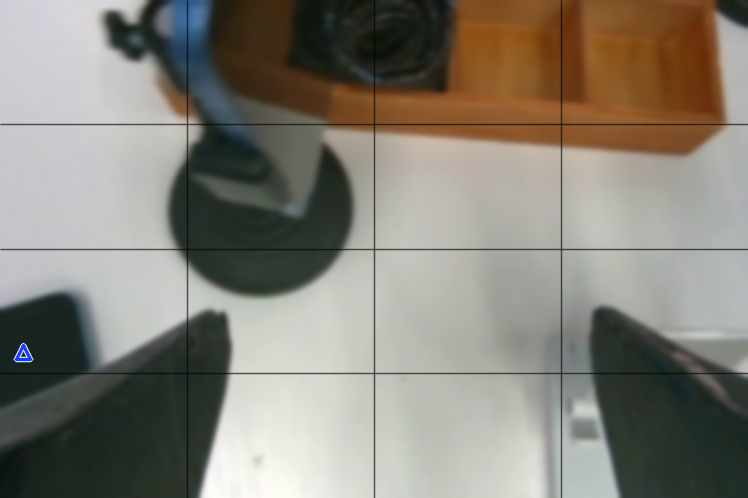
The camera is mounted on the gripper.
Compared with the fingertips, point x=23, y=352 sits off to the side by 219 mm left.
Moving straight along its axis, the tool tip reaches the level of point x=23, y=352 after 94 mm.
